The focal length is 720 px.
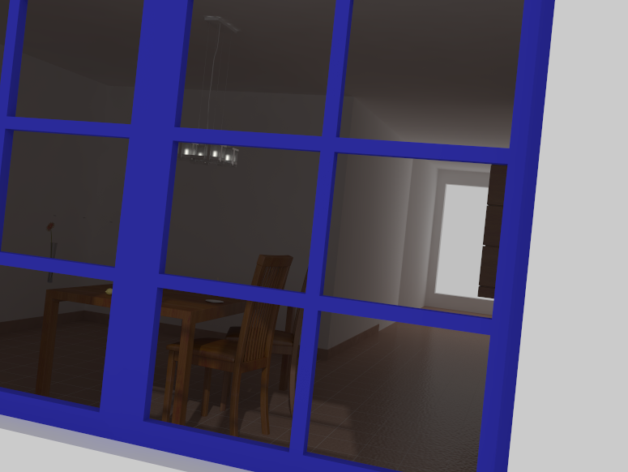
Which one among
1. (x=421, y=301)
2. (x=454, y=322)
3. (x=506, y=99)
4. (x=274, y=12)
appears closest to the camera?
(x=454, y=322)

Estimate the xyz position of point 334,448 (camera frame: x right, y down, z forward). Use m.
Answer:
(0.11, 1.21, 4.12)

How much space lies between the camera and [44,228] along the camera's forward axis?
6.80m

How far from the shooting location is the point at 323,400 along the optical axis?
17.2 ft

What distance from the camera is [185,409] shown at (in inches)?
149

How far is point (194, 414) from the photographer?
14.7 feet

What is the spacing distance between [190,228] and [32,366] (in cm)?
240

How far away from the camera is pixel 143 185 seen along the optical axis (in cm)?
165

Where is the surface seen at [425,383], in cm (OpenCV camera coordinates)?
(96, 126, 625)

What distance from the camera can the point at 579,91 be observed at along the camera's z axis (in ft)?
4.27

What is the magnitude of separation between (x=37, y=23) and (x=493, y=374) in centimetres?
473

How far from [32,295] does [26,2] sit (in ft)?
17.9

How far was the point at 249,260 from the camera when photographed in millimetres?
7049

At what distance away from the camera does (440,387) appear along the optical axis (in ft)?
20.2

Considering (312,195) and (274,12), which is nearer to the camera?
(274,12)

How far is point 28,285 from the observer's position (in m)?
6.67

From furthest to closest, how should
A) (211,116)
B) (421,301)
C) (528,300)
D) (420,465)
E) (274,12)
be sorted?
(421,301), (211,116), (274,12), (420,465), (528,300)

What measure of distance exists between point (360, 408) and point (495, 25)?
2.71m

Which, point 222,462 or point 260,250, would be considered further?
point 260,250

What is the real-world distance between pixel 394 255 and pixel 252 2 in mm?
5964

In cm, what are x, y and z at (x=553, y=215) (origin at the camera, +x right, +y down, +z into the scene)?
(43, -4, 131)

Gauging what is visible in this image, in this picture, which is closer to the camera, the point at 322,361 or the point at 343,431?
the point at 343,431

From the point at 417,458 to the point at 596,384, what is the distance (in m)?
3.00
